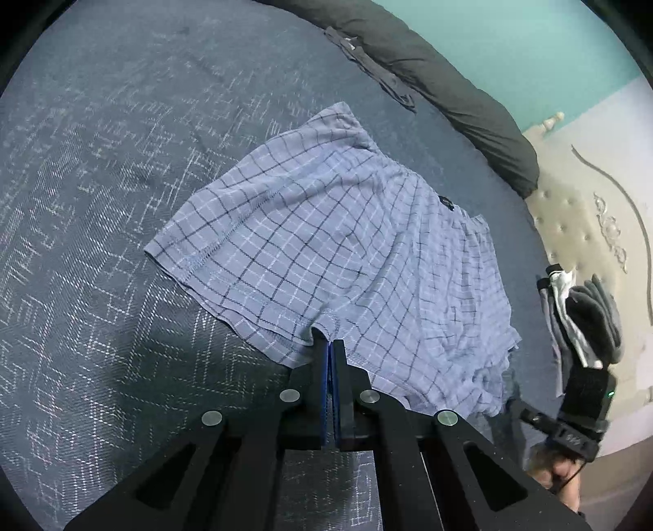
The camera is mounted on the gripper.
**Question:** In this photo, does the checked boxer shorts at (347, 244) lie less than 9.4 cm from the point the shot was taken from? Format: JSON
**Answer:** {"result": false}

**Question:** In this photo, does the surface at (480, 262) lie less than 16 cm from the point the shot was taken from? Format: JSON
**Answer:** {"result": false}

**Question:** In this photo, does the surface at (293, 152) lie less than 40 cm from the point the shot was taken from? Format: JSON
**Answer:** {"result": true}

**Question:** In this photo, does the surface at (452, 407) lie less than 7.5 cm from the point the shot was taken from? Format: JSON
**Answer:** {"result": false}

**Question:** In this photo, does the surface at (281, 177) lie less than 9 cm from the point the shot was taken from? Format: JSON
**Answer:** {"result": false}

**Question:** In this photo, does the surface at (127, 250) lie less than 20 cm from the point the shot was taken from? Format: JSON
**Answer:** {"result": true}

